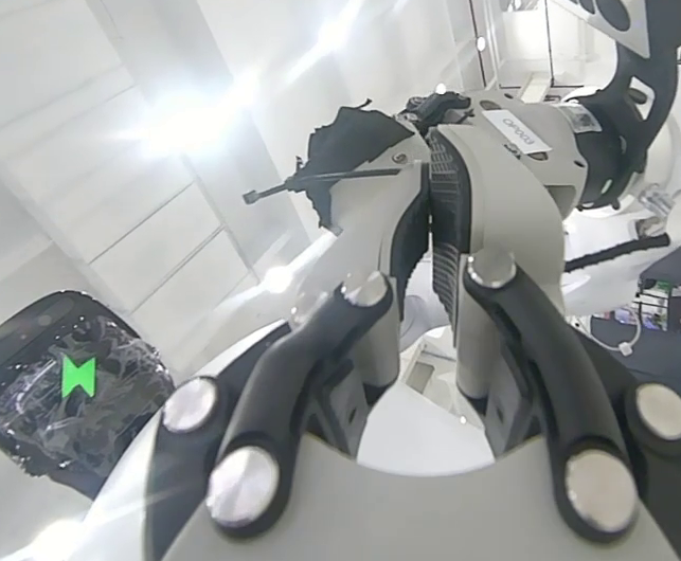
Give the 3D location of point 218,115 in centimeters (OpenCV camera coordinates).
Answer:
(-142.1, -196.3, 556.4)

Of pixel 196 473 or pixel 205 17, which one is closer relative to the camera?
pixel 196 473

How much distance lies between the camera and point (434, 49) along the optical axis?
741.1 centimetres

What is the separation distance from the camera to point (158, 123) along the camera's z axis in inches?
197.57

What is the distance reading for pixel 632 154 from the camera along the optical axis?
207 mm

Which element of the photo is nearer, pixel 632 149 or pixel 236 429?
pixel 236 429

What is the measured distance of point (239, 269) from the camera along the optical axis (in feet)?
21.240

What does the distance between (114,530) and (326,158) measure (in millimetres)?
378

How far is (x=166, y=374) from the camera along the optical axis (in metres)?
0.672

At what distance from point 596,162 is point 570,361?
176 mm

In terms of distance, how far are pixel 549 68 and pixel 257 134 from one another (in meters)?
5.463

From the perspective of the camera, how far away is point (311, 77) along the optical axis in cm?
597.4

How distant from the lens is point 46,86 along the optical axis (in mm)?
4311

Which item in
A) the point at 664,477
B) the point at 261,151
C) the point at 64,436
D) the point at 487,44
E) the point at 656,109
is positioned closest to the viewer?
the point at 664,477

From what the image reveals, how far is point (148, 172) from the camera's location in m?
5.148

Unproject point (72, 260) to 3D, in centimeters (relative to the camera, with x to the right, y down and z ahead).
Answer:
(-249.2, -29.8, 515.9)

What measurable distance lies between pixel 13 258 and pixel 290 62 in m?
3.378

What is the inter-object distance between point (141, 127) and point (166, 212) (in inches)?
38.17

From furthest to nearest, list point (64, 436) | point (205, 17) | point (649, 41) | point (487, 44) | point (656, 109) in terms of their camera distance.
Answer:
point (487, 44) → point (205, 17) → point (64, 436) → point (656, 109) → point (649, 41)

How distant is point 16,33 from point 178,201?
6.855ft

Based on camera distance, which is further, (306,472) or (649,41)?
(649,41)

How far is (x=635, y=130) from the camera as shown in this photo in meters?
0.201

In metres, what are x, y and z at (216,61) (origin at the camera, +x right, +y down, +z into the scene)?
(-1.363, -2.401, 5.033)
